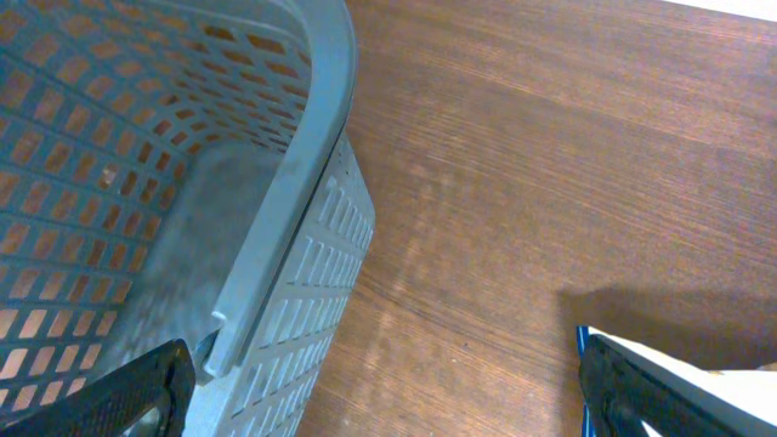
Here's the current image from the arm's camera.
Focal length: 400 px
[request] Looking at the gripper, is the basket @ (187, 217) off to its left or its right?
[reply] left
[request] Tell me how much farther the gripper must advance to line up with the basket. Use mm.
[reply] approx. 324 millimeters
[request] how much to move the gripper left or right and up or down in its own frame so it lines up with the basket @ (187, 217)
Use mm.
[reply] left by 227 millimeters, down by 120 millimeters
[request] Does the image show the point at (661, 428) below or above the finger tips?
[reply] below
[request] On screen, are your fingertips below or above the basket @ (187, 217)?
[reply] below
